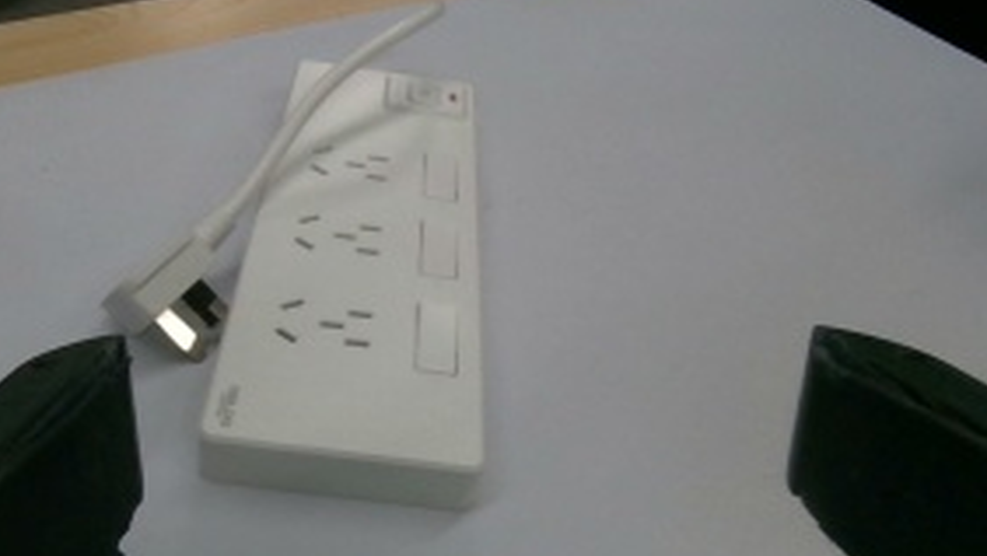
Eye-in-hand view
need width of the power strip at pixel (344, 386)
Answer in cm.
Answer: The power strip at pixel (344, 386): about 8.3 cm.
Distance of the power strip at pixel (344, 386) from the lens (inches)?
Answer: The camera is 9.4 in from the power strip at pixel (344, 386).
